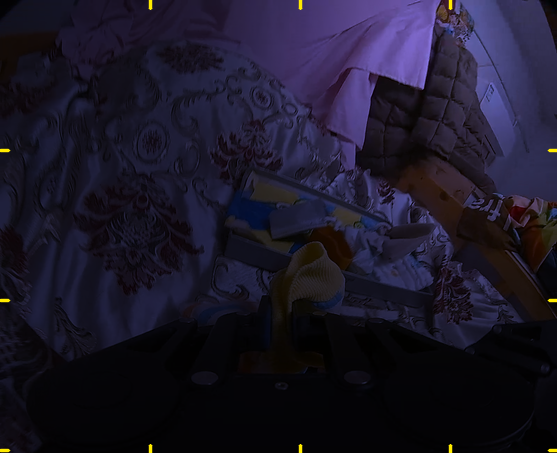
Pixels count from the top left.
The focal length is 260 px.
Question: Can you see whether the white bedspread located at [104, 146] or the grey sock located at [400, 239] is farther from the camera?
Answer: The grey sock is farther.

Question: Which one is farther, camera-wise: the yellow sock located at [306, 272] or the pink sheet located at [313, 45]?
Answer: The more distant is the pink sheet.

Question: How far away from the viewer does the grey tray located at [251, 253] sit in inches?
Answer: Looks like 13.0 inches.

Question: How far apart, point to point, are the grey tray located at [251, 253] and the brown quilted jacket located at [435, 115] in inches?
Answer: Best guess: 27.3 inches.

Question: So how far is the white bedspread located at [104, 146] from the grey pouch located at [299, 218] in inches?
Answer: Looks like 12.9 inches.

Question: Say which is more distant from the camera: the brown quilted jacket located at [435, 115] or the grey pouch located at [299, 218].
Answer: The brown quilted jacket, I'd say.

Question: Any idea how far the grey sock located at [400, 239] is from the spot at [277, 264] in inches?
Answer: Around 10.4 inches.

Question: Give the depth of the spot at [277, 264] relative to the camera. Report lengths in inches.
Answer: About 13.4 inches.

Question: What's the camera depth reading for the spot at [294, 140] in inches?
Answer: It's roughly 22.1 inches from the lens.

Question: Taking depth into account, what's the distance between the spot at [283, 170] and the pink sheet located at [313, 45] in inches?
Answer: About 26.0 inches apart.

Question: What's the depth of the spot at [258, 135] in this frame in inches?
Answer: About 20.5 inches from the camera.

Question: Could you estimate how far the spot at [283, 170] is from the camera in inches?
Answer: 21.9 inches or so.

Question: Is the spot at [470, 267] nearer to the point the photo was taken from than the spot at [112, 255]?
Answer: no

